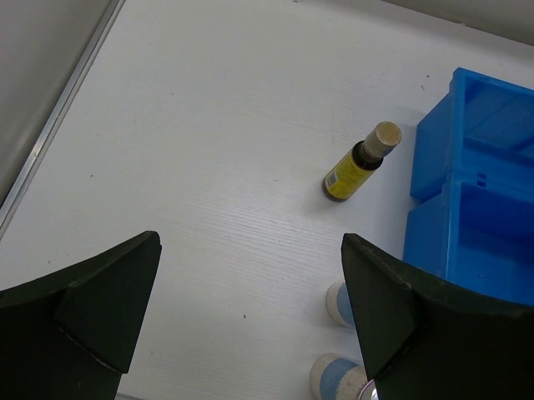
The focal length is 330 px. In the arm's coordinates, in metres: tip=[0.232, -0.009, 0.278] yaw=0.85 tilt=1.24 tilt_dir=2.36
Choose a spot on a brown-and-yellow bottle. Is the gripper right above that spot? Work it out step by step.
Brown-and-yellow bottle: pixel (359, 164)
Going straight down, the gripper lands at: (222, 290)
Gap right in the image ≈ 0.139 m
Gap up in the image ≈ 0.128 m
Image right, in the arm's axes = (cos(yaw), sin(yaw)) = (cos(0.85), sin(0.85)) = (0.660, 0.751)
Image up, in the arm's axes = (-sin(yaw), cos(yaw)) = (-0.751, 0.660)
Move = gap right * image right + gap up * image up = 0.139 * (0.660, 0.751) + 0.128 * (-0.751, 0.660) = (-0.004, 0.189) m
Goal = tip + move = (0.232, -0.009) + (-0.004, 0.189) = (0.228, 0.180) m
Distance to move = sqrt((-0.004)^2 + 0.189^2) = 0.189 m
Lined up (within 0.02 m)? 0.189 >= 0.02, so no
